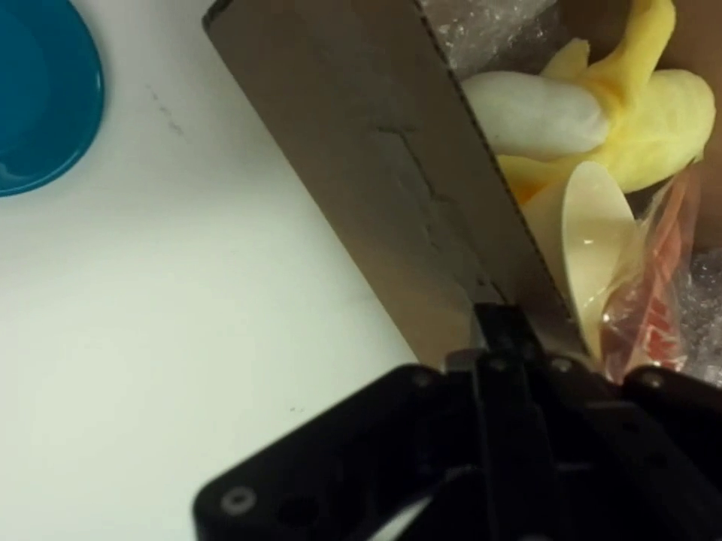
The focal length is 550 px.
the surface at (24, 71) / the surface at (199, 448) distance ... 20.0 cm.
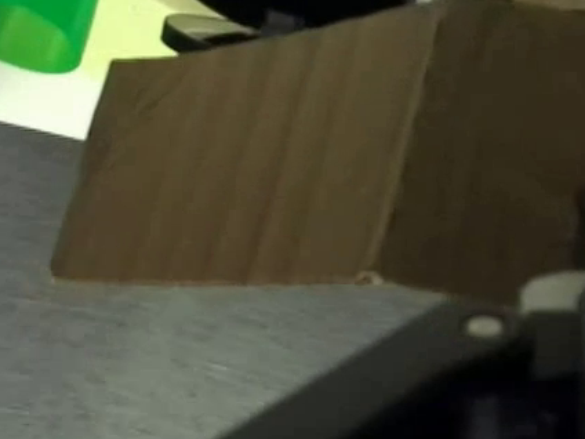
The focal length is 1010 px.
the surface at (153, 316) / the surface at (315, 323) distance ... 17.4 cm.
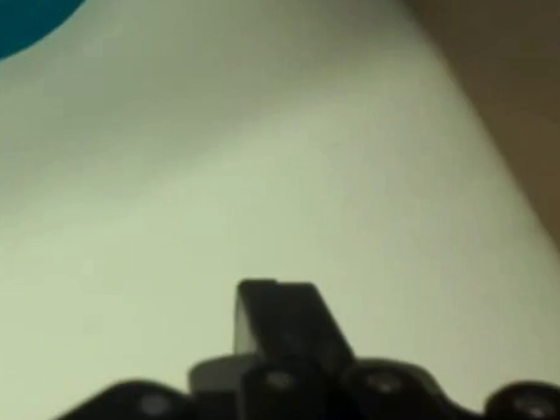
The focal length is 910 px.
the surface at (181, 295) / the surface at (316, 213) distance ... 4.4 cm.
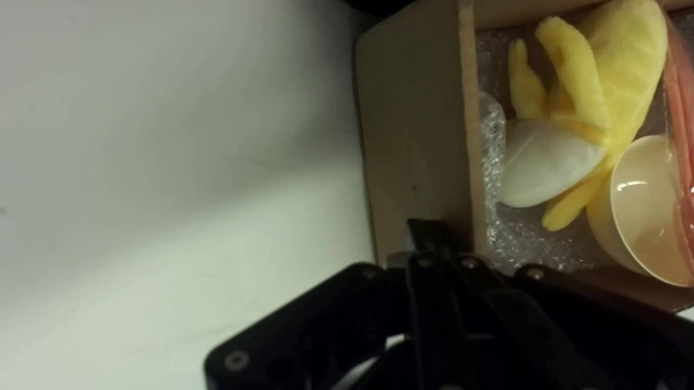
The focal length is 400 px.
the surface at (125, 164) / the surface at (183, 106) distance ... 4.3 cm.
